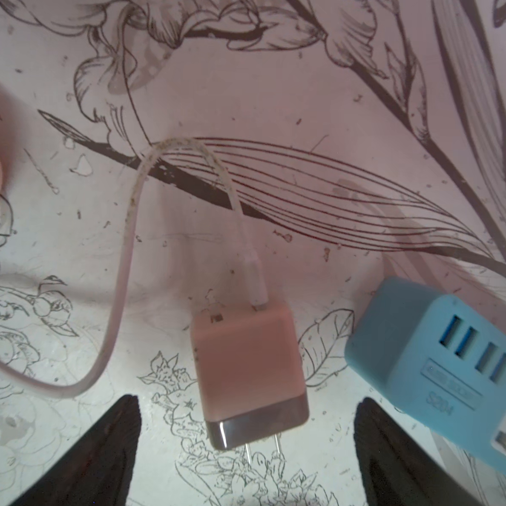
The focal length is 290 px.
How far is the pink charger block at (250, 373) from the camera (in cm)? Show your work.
True span ≈ 3.9 cm
Edge pixels: (198, 383), (301, 365)
Apparent span = sqrt((301 - 198)^2 + (383 - 365)^2) = 105 px
Depth = focal length * true span / apparent span = 290 * 3.9 / 105 = 10.8 cm
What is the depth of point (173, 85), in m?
0.116
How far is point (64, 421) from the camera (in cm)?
12.1
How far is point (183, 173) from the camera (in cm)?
12.0
